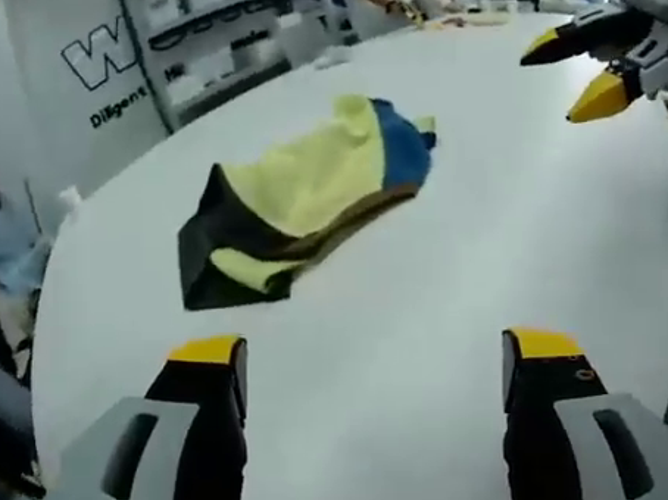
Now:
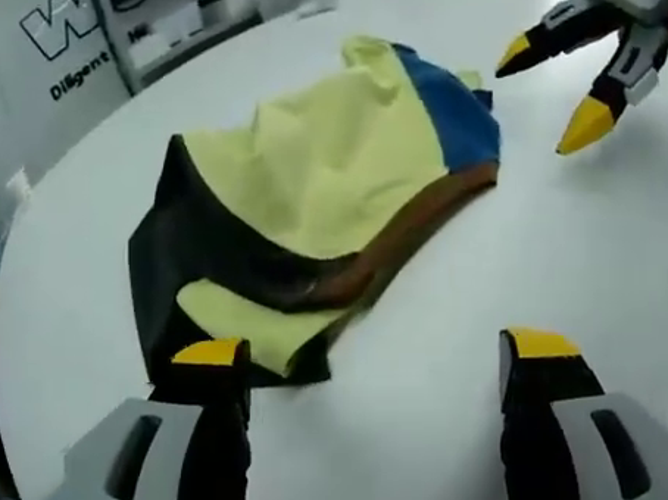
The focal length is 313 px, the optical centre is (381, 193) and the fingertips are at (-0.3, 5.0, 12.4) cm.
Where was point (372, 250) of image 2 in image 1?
[325, 231]
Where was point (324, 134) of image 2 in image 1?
[308, 169]
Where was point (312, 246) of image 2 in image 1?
[294, 228]
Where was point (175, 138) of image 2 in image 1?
[216, 166]
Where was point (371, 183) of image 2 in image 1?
[333, 197]
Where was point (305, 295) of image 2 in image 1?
[284, 251]
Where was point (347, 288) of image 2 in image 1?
[307, 249]
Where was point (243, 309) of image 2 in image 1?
[247, 260]
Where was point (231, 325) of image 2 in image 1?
[239, 267]
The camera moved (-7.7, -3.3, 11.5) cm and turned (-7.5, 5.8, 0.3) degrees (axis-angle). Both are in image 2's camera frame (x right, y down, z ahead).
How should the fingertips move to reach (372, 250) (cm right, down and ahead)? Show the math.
Same point in image 1: (325, 231)
Lens distortion: small
Corrected for the turn = (325, 231) rotated by (7.5, -5.8, -0.3) degrees = (292, 191)
Disparity in x = 292 - 372 = -80 px
Pixels from centre = 292 - 381 = -89 px
Depth = (focal length * move right - pixels from centre * move ahead) / disparity = (313 * (-7.7) - (-89) * 11.5) / (-80) = (-2410.1 - (-1023.5)) / (-80) = -1386.6 / (-80) = 17.3 cm
Right of the camera = (x - centre x) * depth / focal length = (372 - 381) * 17.3 / 313 = -0.5 cm
Down from the camera = (y - centre y) * depth / focal length = (250 - 193) * 17.3 / 313 = 3.2 cm
From the fingertips = (right, down, depth) - fingertips = (-0.5, 3.2, 17.3) - (-0.3, 5.0, 12.4) = (-0.2, -1.8, 4.9) cm
Would the fingertips close on that exact spot? no
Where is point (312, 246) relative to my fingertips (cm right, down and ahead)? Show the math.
Same point in image 1: (294, 228)
Lens distortion: small
Corrected for the turn = (294, 228) rotated by (7.5, -5.8, -0.3) degrees = (259, 188)
Disparity in y = 188 - 246 = -58 px
Pixels from centre = 188 - 193 = -5 px
Depth = (focal length * move down - pixels from centre * move ahead) / disparity = (313 * (-3.3) - (-5) * 11.5) / (-58) = (-1032.9 - (-57.5)) / (-58) = -975.4 / (-58) = 16.8 cm
Right of the camera = (x - centre x) * depth / focal length = (312 - 381) * 16.8 / 313 = -3.7 cm
Down from the camera = (y - centre y) * depth / focal length = (246 - 193) * 16.8 / 313 = 2.8 cm
From the fingertips = (right, down, depth) - fingertips = (-3.7, 2.8, 16.8) - (-0.3, 5.0, 12.4) = (-3.4, -2.2, 4.4) cm
Would the fingertips close on that exact spot? no
